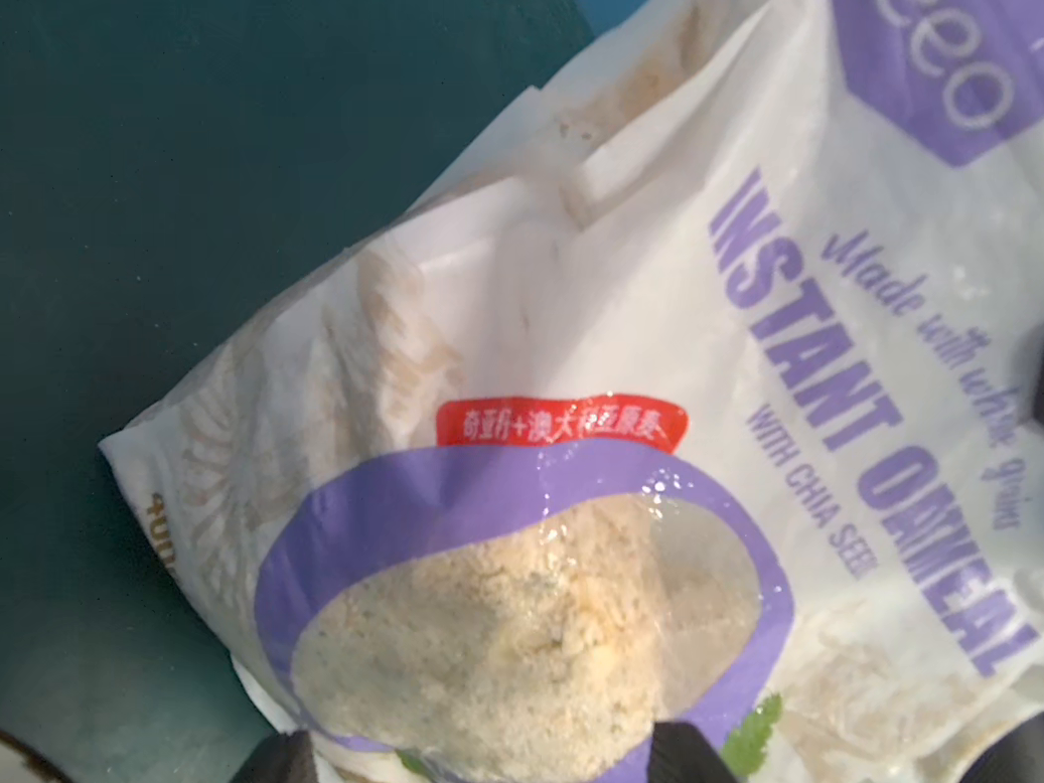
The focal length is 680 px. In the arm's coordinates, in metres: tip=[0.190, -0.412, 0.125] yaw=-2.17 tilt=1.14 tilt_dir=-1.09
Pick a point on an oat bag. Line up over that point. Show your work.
Oat bag: pixel (621, 459)
Where the gripper would land: (159, 725)
Gap right in the image ≈ 0.009 m
Gap up in the image ≈ 0.035 m
Image right, in the arm's axes = (cos(yaw), sin(yaw)) = (cos(-2.17), sin(-2.17)) = (-0.564, -0.826)
Image up, in the arm's axes = (-sin(yaw), cos(yaw)) = (0.826, -0.564)
Move = gap right * image right + gap up * image up = 0.009 * (-0.564, -0.826) + 0.035 * (0.826, -0.564) = (0.024, -0.027) m
New position = tip + move = (0.190, -0.412) + (0.024, -0.027) = (0.214, -0.439) m
Distance to move = sqrt(0.024^2 + (-0.027)^2) = 0.036 m
Lined up before moving (within 0.02 m)? 0.036 >= 0.02, so no
